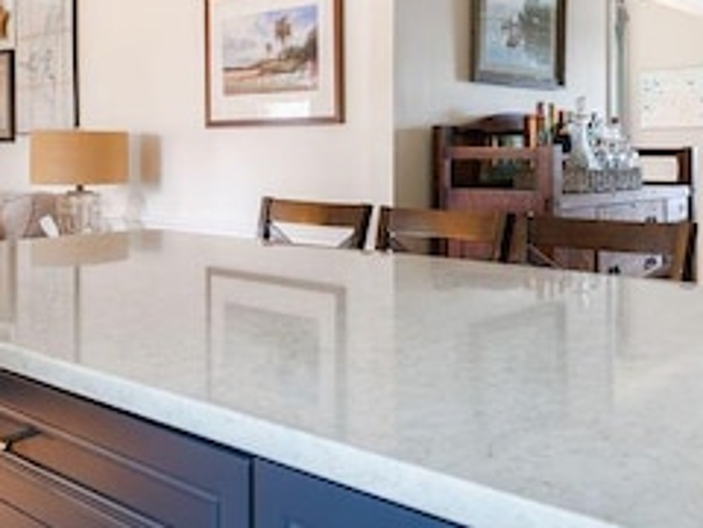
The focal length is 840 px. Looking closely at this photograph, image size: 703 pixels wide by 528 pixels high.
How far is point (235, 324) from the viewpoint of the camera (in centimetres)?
120

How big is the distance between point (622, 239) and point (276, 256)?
0.75 metres

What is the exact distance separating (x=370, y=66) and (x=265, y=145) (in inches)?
29.0

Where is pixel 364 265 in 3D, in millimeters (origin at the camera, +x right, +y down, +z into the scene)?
(37, -2, 1750)

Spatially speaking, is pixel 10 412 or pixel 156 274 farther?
pixel 156 274

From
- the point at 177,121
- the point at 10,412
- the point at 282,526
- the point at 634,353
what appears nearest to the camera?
the point at 282,526

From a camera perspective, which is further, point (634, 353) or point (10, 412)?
point (10, 412)

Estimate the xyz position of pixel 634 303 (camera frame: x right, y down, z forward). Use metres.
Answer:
(0.44, 0.06, 1.27)

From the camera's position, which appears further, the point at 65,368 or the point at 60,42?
the point at 60,42

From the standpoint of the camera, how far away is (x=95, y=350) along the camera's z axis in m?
1.08

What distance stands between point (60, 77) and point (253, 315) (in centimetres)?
404

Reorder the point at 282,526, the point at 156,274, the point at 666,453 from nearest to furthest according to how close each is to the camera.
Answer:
the point at 666,453 < the point at 282,526 < the point at 156,274

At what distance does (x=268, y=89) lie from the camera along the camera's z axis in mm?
3651

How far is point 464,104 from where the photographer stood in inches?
134

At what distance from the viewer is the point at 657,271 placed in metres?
3.29

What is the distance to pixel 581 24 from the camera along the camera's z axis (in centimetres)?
392

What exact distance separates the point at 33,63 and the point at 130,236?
10.4 feet

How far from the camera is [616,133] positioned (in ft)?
11.4

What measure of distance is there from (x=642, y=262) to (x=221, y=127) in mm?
1972

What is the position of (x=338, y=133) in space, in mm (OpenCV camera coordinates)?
(-36, -528, 3409)

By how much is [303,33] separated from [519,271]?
2.11 metres

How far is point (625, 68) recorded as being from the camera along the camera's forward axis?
637 centimetres

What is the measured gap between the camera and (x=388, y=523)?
70 centimetres
